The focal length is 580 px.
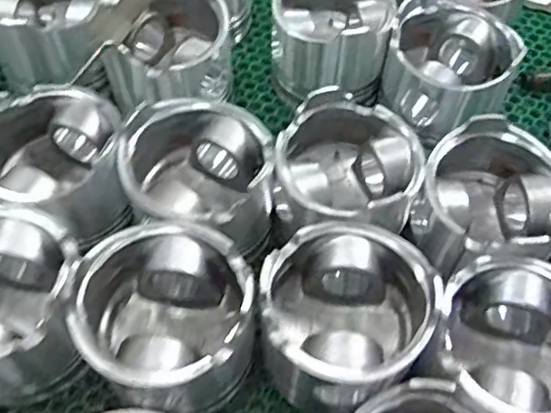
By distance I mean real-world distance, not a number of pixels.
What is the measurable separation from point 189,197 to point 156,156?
0.057m

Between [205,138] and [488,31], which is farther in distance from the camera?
[488,31]

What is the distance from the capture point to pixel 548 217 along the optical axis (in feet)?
1.139

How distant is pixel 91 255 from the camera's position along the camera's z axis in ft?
1.023

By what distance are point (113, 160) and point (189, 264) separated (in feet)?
0.258

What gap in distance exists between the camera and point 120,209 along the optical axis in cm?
38.3

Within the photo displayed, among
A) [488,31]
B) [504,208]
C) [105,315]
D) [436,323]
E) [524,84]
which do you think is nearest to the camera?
[436,323]

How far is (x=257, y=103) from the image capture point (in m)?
0.481

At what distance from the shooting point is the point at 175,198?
1.164ft

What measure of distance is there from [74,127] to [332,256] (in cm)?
19.0

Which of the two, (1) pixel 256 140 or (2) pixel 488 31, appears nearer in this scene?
(1) pixel 256 140

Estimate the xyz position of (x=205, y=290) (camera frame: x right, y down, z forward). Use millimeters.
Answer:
(-41, 50, 346)

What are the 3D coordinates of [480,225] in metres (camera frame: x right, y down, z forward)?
(0.143, 0.014, 0.401)

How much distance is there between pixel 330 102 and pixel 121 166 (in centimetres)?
13.7

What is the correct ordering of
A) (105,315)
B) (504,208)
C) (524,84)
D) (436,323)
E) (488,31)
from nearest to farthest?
1. (436,323)
2. (105,315)
3. (504,208)
4. (488,31)
5. (524,84)

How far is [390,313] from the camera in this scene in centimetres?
35.1

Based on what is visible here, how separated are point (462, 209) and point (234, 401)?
0.180m

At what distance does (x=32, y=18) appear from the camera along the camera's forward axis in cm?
46.2

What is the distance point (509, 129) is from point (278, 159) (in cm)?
14.7

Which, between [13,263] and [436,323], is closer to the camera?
[436,323]

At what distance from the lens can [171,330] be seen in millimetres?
351

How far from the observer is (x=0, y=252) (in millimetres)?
335

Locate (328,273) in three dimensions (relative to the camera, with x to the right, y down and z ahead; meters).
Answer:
(0.031, 0.039, 0.341)
